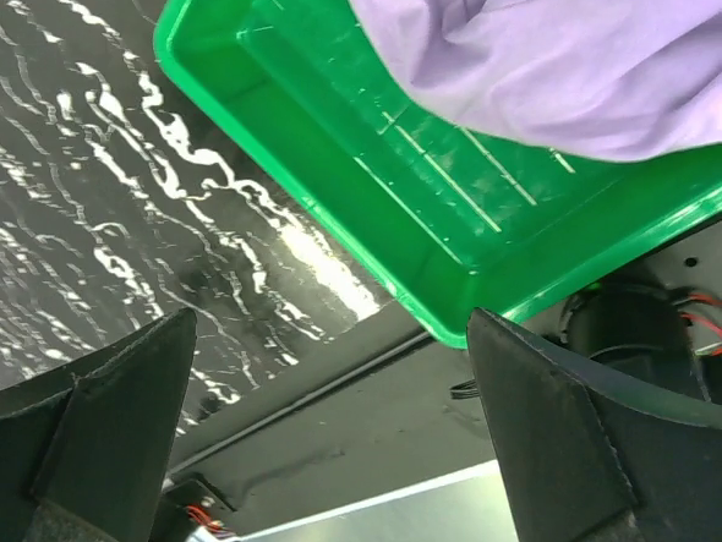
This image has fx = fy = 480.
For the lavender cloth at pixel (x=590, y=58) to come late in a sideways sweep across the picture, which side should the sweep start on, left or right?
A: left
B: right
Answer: A
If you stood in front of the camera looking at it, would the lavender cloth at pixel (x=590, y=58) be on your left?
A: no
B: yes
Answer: B
